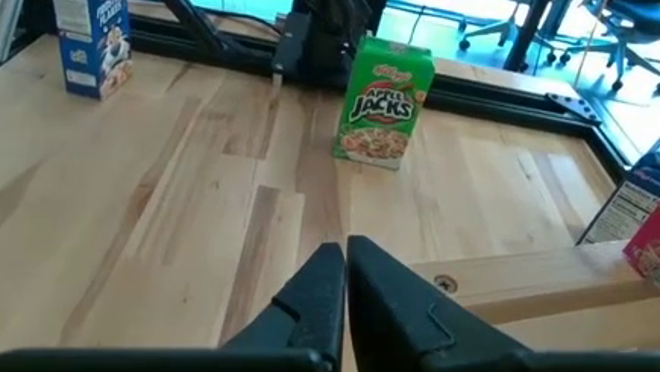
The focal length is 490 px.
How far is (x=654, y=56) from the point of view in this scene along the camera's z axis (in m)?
3.345

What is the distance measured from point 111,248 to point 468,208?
1.098 ft

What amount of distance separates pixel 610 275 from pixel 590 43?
3486 millimetres

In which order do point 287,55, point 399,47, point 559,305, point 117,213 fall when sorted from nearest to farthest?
1. point 559,305
2. point 117,213
3. point 399,47
4. point 287,55

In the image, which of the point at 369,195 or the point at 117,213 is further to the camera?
the point at 369,195

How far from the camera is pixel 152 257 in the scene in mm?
369

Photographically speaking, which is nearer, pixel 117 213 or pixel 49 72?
pixel 117 213

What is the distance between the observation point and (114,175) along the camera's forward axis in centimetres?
43.0

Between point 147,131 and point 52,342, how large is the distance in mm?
244

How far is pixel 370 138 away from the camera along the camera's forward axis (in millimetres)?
505

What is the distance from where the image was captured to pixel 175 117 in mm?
520

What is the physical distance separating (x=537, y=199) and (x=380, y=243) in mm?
210

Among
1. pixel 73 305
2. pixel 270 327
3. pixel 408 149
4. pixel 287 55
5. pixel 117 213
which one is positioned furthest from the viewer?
pixel 287 55

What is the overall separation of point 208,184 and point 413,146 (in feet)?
0.808

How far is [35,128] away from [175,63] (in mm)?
206

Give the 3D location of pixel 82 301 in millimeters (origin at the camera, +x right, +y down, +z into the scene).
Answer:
(-169, 79, 327)

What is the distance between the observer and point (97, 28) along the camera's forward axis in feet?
1.540

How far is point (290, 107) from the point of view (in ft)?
1.925

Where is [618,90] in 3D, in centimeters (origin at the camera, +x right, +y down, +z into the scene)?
(183.8, -61.5, 321.9)

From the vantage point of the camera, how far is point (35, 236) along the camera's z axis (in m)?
0.359

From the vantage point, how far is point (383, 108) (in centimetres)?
48.3

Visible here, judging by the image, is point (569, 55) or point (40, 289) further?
point (569, 55)

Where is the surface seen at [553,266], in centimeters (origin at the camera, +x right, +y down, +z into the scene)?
(8.7, 3.1, 19.9)
